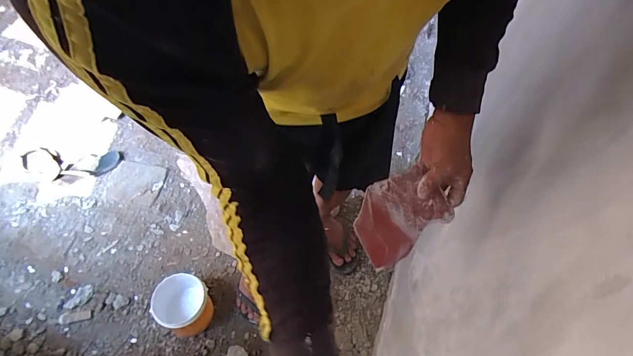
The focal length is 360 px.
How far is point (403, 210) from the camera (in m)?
0.546
